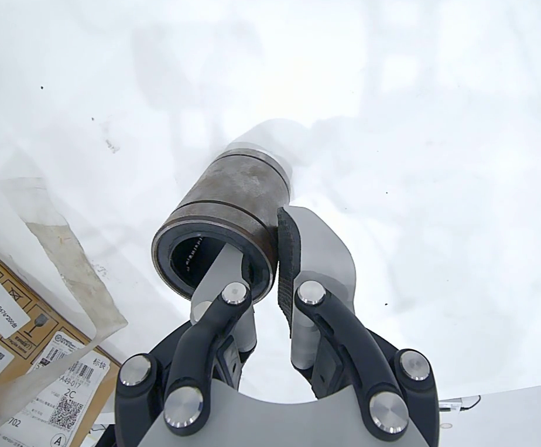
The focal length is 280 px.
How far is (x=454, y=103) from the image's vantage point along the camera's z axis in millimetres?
134

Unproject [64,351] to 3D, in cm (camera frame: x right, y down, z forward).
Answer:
(-22.0, 13.6, 31.3)

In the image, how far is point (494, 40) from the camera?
0.115 metres

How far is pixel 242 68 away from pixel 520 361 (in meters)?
0.325

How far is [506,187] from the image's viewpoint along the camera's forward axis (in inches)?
5.89

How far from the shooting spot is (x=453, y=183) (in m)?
0.156

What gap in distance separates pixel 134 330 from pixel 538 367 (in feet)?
1.314

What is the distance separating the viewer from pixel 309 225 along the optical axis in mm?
104

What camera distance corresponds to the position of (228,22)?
0.139 metres

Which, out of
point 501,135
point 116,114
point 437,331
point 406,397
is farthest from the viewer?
point 437,331

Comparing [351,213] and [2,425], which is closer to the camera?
[351,213]

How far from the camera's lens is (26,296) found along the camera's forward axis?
11.91 inches

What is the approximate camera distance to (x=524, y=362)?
0.225m

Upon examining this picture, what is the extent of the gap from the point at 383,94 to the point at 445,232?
9.9cm

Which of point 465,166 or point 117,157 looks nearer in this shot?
point 465,166

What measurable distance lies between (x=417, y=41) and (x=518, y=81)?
0.181ft

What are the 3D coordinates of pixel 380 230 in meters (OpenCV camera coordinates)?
(0.072, 0.005, 0.185)

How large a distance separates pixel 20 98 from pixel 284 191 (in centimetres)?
18.4

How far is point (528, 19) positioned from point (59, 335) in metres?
0.455

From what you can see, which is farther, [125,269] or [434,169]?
[125,269]

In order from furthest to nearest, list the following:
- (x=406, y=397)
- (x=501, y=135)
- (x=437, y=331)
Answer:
1. (x=437, y=331)
2. (x=501, y=135)
3. (x=406, y=397)

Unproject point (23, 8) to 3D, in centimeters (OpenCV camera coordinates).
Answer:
(-14.1, -12.2, 15.5)

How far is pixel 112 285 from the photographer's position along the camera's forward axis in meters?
0.278
